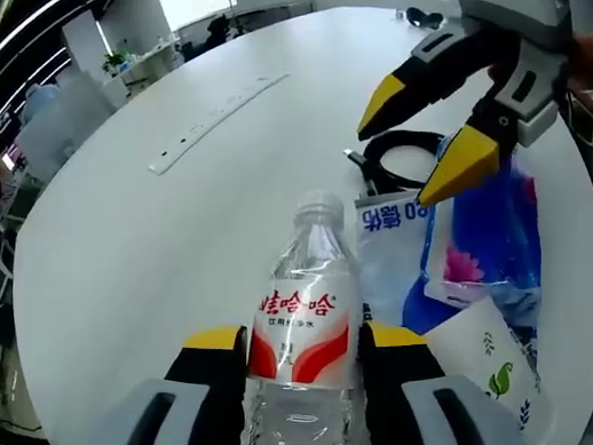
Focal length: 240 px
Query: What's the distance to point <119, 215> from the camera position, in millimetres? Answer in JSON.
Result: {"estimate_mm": 252}
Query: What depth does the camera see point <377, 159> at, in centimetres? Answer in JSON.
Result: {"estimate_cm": 21.6}
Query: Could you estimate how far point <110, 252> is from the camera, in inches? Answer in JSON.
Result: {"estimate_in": 8.6}
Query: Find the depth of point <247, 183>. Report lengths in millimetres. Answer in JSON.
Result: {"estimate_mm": 233}
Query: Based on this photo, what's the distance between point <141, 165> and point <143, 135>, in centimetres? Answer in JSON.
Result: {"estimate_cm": 11.6}
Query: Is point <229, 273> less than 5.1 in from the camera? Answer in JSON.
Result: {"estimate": false}
